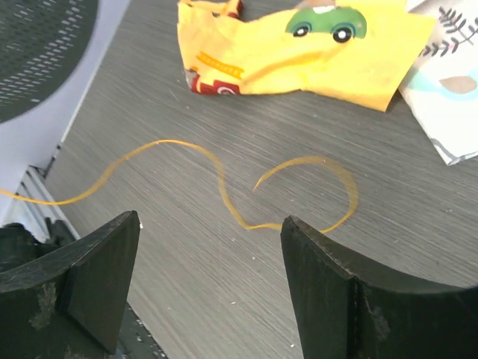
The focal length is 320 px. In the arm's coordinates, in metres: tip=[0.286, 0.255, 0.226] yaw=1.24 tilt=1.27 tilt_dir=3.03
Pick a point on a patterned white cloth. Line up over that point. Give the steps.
Patterned white cloth: at (468, 85)
Spot straight below the gripper: (335, 259)
Error right in the image: about 0.132 m
Error up in the image: about 0.135 m
Image right, in the arm's axes = (cos(yaw), sin(yaw)) = (cos(1.24), sin(1.24)) = (0.325, 0.946)
Image up, in the arm's axes = (-sin(yaw), cos(yaw)) = (-0.946, 0.325)
Move = error right * image right + error up * image up = 0.132 * (0.325, 0.946) + 0.135 * (-0.946, 0.325) = (-0.085, 0.169) m
New position = tip + move = (0.286, 0.255) + (-0.085, 0.169) = (0.201, 0.424) m
Distance to move = sqrt((-0.085)^2 + 0.169^2) = 0.189 m
Lined up before moving (within 0.02 m)? 0.189 >= 0.02, so no
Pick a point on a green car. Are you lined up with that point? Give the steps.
Green car: at (340, 22)
Spot straight below the gripper: (335, 259)
Error right in the image: about 0.046 m
Error up in the image: about 0.229 m
Image right, in the arm's axes = (cos(yaw), sin(yaw)) = (cos(1.24), sin(1.24)) = (0.325, 0.946)
Image up, in the arm's axes = (-sin(yaw), cos(yaw)) = (-0.946, 0.325)
Move = error right * image right + error up * image up = 0.046 * (0.325, 0.946) + 0.229 * (-0.946, 0.325) = (-0.202, 0.118) m
New position = tip + move = (0.286, 0.255) + (-0.202, 0.118) = (0.084, 0.373) m
Distance to move = sqrt((-0.202)^2 + 0.118^2) = 0.234 m
Lined up (within 0.02 m)? 0.234 >= 0.02, so no
